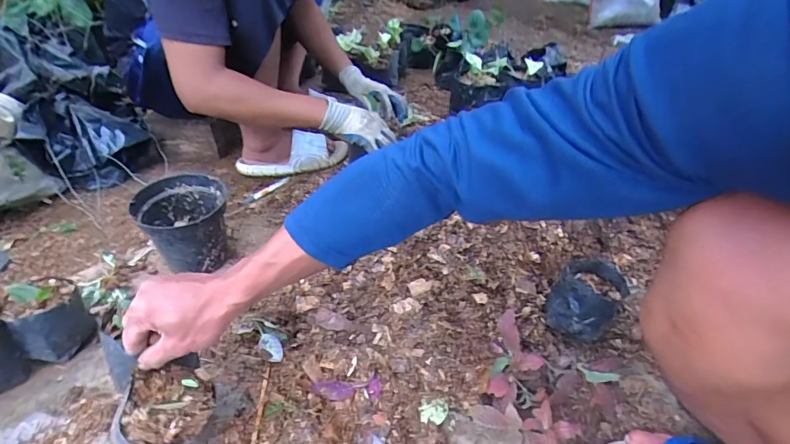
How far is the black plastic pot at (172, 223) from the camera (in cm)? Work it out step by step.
Edges: (128, 208), (226, 208)
True span ≈ 18.2 cm
Apparent span = 226 - 128 = 98 px
Focal length ≈ 430 px
Depth = focal length * true span / apparent span = 430 * 18.2 / 98 = 79.9 cm
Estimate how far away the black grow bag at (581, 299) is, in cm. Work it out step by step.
Edges: (609, 261), (564, 336)
True span ≈ 13.3 cm
Apparent span = sqrt((609 - 564)^2 + (336 - 261)^2) = 87 px
Depth = focal length * true span / apparent span = 430 * 13.3 / 87 = 65.7 cm
